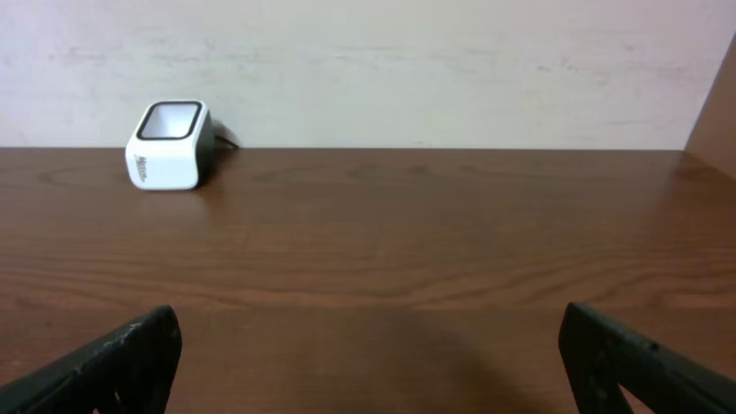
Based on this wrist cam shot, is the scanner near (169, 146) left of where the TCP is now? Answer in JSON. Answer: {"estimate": true}
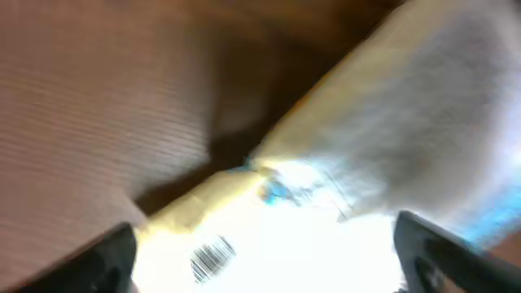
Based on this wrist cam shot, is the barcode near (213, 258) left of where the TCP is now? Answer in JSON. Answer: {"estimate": true}
